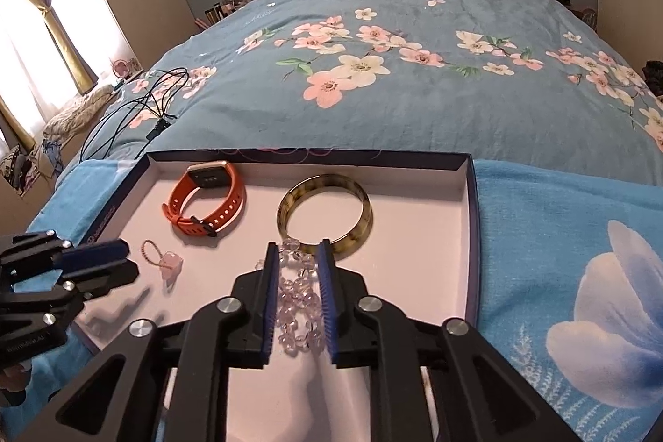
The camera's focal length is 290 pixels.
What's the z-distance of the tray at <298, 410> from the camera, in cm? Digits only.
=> 11.1
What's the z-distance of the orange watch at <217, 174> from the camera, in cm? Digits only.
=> 23.1
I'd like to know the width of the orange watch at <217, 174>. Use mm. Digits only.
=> 66
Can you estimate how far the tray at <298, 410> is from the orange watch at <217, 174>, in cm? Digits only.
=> 18.3
